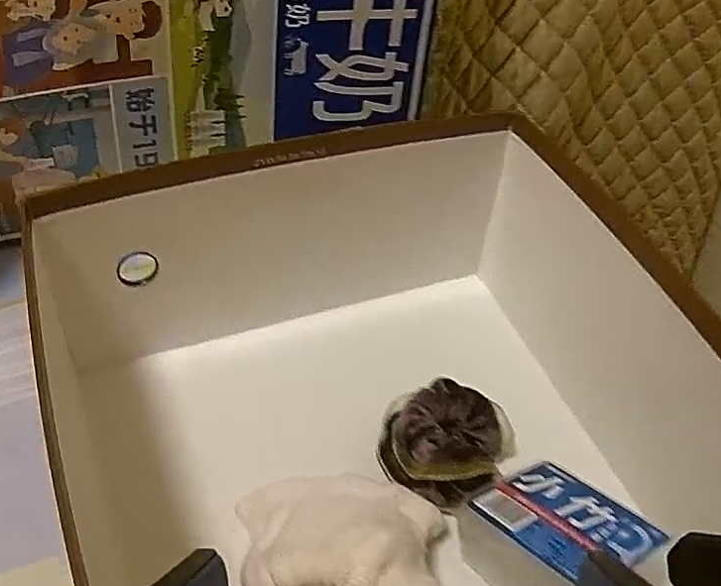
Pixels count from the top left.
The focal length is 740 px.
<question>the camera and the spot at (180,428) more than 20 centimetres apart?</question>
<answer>yep</answer>
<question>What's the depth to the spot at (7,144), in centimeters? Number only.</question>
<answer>39.0</answer>
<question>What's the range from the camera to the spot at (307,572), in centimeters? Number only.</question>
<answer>24.8</answer>
